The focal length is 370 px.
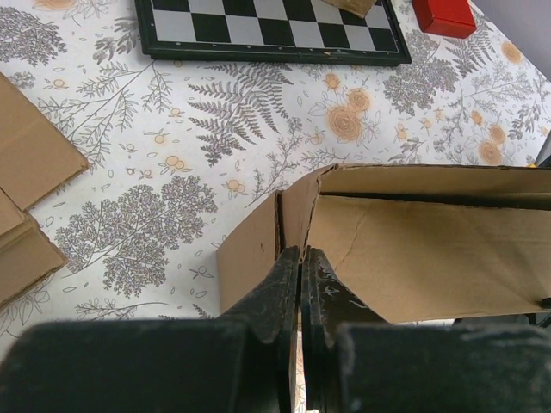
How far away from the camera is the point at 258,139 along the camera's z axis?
0.38 m

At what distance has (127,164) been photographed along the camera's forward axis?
0.34 meters

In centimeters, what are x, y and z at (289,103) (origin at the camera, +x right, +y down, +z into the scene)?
(1.6, -11.3, 40.8)

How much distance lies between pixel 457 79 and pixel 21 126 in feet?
1.68

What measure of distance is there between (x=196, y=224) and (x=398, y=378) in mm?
321

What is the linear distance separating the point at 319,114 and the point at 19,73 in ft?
0.92

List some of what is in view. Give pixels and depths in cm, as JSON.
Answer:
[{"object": "box", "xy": [461, 258], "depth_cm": 18.3}]

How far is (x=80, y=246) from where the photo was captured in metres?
0.31

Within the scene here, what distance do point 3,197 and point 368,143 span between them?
34.2 centimetres

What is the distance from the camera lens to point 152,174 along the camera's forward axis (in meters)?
0.34

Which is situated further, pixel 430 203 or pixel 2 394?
pixel 430 203

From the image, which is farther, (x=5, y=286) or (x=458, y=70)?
(x=458, y=70)

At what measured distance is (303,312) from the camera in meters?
0.08

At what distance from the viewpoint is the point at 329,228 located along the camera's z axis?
0.17 metres

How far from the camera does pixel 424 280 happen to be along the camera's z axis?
0.18m

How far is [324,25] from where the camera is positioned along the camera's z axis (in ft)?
1.42

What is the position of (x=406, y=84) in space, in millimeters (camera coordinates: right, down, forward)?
(172, -159, 470)

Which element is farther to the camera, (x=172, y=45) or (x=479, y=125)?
(x=479, y=125)
